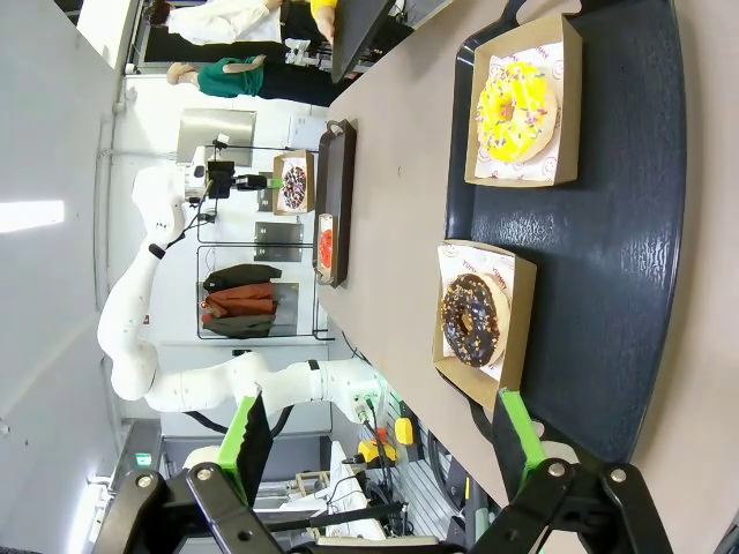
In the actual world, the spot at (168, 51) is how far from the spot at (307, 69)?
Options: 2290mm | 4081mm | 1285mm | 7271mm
2290mm
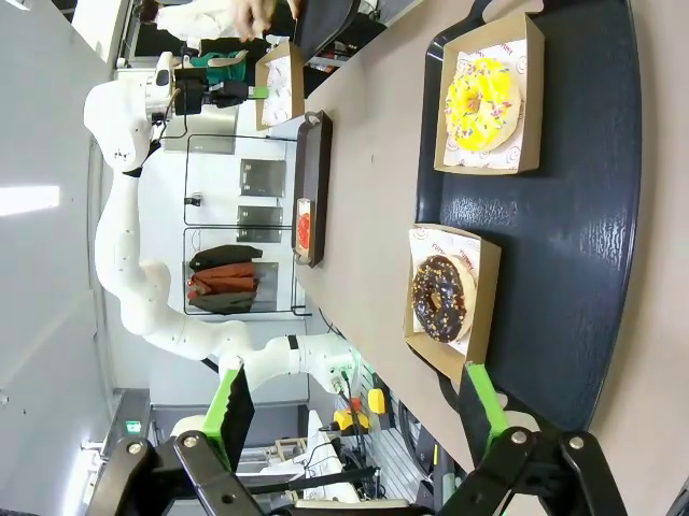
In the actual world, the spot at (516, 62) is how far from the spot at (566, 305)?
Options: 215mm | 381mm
215mm
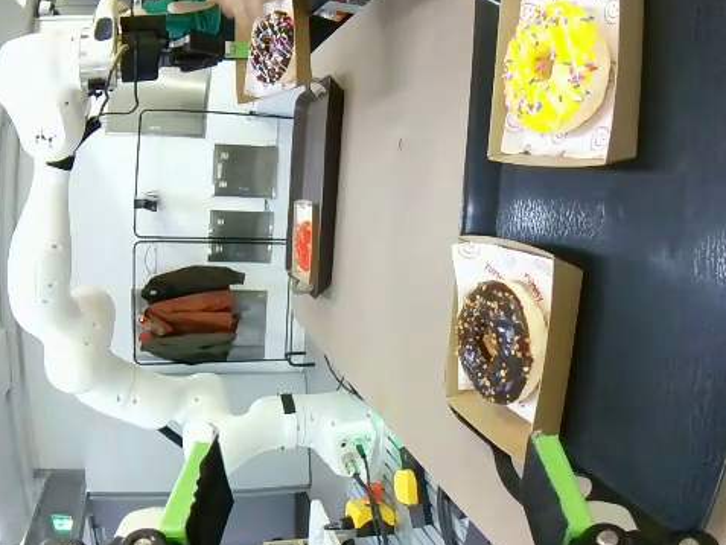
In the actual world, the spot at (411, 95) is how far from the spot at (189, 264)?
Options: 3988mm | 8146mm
3988mm
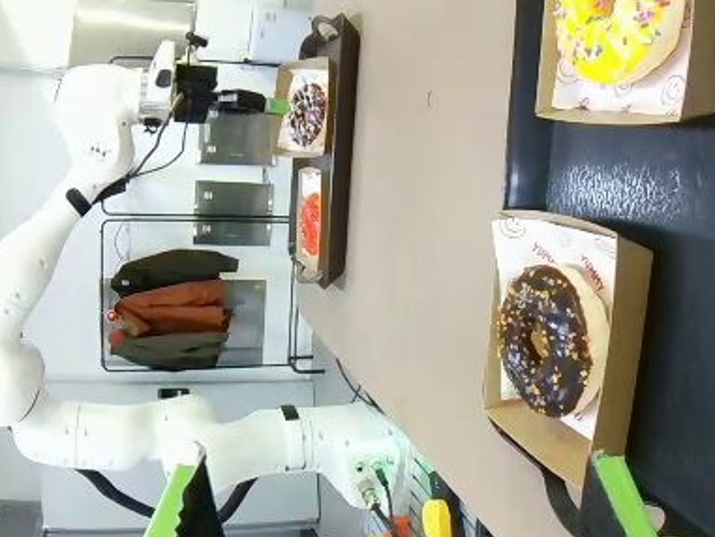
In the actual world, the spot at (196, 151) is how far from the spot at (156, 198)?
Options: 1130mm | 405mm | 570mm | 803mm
405mm
